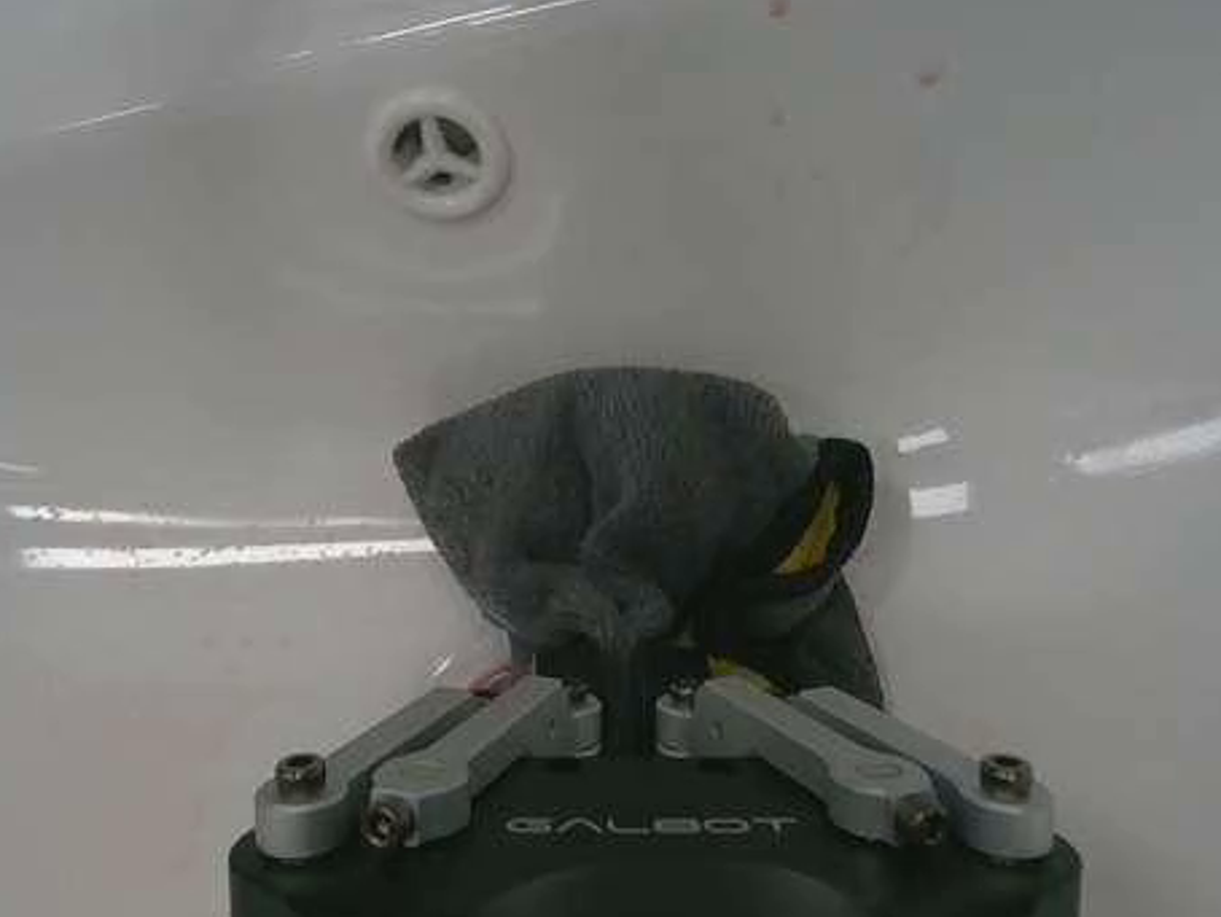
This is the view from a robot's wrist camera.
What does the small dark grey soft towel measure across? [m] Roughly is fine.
0.06 m
